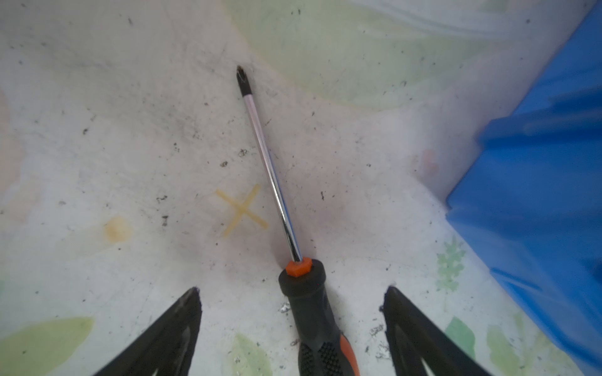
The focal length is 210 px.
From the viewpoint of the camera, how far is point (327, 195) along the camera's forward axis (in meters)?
0.13

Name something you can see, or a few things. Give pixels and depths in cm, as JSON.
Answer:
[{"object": "screwdriver", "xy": [313, 322], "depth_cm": 11.4}, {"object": "desk", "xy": [97, 130], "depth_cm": 10.5}]

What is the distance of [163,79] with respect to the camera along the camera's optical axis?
10.9 cm

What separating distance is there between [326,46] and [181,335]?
0.15 metres

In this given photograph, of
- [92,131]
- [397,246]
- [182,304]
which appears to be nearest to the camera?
[182,304]

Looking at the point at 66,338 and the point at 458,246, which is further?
the point at 458,246

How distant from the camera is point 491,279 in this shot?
0.15 meters

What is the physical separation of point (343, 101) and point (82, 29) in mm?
137

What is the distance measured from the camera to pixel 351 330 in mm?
133

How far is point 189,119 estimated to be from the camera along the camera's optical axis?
0.367 ft

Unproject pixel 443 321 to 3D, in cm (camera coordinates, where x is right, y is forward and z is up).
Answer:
(10.0, 14.2, -8.8)

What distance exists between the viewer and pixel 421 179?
134 millimetres

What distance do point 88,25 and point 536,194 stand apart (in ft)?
0.71

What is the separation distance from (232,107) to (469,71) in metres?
0.15

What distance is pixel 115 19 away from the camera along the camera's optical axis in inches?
4.13

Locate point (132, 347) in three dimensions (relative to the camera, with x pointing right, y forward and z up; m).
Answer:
(-0.048, 0.063, -0.046)

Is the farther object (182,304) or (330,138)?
(330,138)

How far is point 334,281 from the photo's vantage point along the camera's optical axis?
0.424ft
